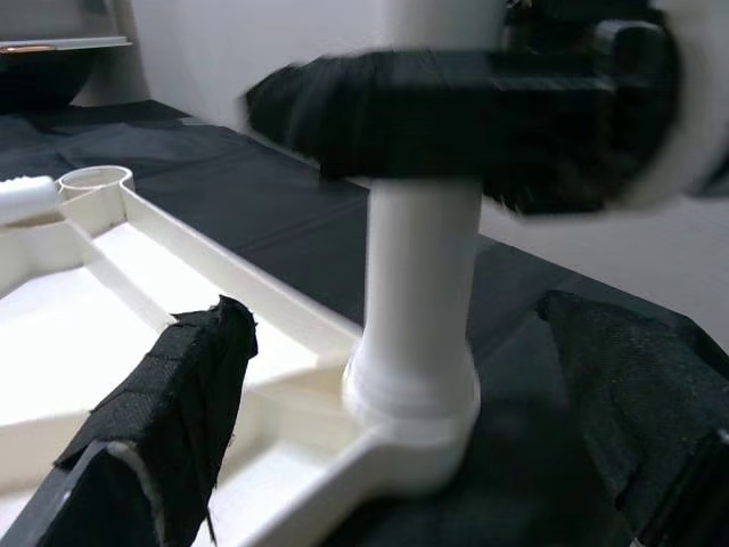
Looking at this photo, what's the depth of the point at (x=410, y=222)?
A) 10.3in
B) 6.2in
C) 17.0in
B
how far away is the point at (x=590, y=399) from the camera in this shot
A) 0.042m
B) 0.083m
B
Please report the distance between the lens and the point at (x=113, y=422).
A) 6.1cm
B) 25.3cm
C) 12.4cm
A
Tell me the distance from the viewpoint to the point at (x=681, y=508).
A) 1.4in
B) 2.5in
B
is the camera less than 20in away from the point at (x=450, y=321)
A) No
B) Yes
B
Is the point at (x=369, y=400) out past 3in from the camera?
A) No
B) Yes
B
